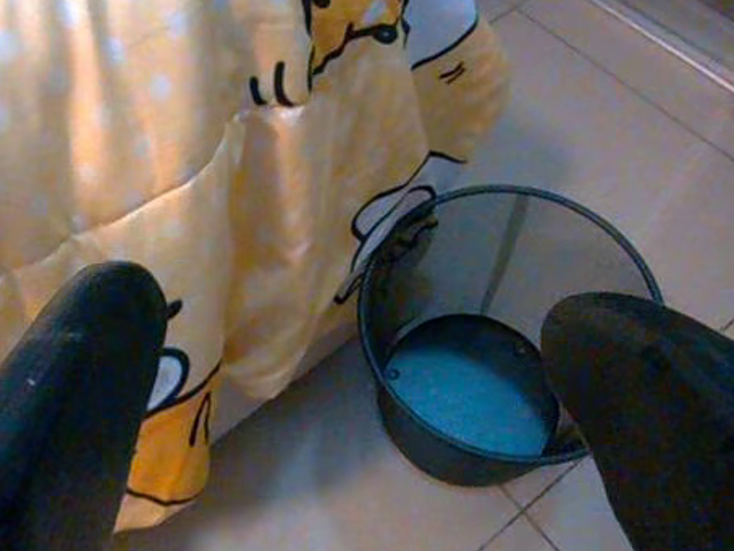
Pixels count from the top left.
What's the camera-distance offset of the spot at pixel (x=556, y=12) beyond the spot at pixel (x=92, y=328) in centimeters? Reply in plain English.
Answer:
Depth-wise, the spot at pixel (x=556, y=12) exceeds the spot at pixel (x=92, y=328) by 103.3 cm.
depth from camera for the spot at pixel (x=374, y=39)
Use centimeters. Reply in plain English.
Answer:
From where the picture was taken, the spot at pixel (x=374, y=39) is about 40.5 cm away.
Work out which of the spot at pixel (x=101, y=28) and the spot at pixel (x=558, y=283) is closer to the camera. Reply in plain English.
Answer:
Measured from the camera, the closer of the spot at pixel (x=101, y=28) and the spot at pixel (x=558, y=283) is the spot at pixel (x=101, y=28).
Of the spot at pixel (x=532, y=189) and the spot at pixel (x=91, y=201), which lies nearer to the camera? Reply in plain English.
Answer:
Of the spot at pixel (x=91, y=201) and the spot at pixel (x=532, y=189), the one nearer the lens is the spot at pixel (x=91, y=201).
I'm wondering how far the spot at pixel (x=92, y=328) is from the spot at pixel (x=556, y=12). Use centimeters. Reply in plain English.
Answer:
The spot at pixel (x=92, y=328) lies at a distance from the spot at pixel (x=556, y=12) of about 117.5 cm.
